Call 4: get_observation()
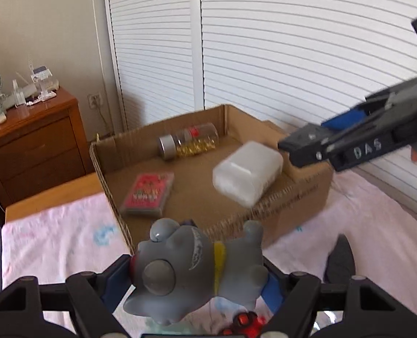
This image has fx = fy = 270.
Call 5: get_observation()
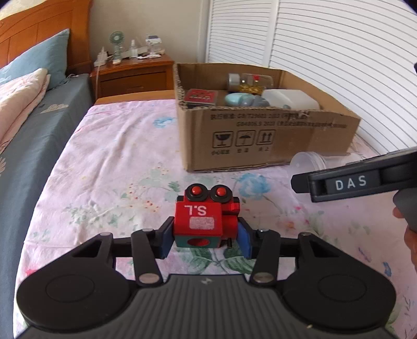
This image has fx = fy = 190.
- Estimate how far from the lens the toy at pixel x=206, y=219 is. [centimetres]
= 13.6
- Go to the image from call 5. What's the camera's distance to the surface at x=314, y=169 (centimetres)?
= 16.3
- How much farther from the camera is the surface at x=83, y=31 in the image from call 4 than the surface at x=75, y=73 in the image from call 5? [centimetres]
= 35.5
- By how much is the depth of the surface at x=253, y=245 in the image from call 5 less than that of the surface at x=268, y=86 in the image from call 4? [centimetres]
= 57.2
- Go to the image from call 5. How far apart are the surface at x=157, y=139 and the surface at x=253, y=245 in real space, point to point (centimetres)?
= 20.8
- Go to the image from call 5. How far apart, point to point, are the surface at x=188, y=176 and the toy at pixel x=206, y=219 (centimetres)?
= 8.2
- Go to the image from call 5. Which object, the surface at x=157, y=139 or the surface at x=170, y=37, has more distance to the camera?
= surface at x=170, y=37
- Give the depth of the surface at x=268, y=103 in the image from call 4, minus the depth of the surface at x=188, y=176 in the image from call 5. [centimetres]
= 48.5
